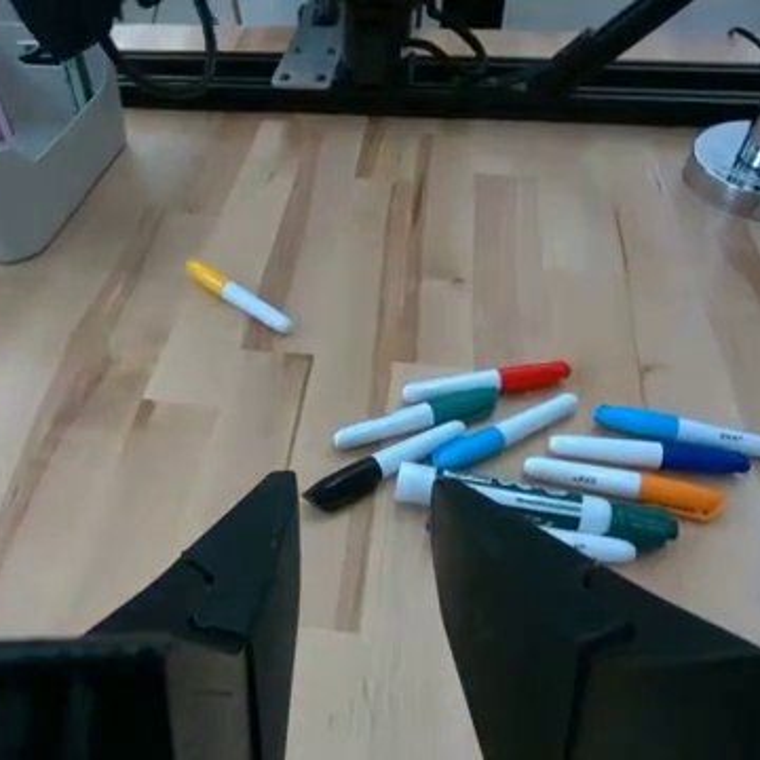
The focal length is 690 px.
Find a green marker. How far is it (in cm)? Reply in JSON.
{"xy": [564, 509], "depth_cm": 29.7}
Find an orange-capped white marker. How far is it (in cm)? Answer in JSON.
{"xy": [695, 503], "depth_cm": 30.2}
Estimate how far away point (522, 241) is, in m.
0.446
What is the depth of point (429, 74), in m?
0.571
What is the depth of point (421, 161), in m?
0.515
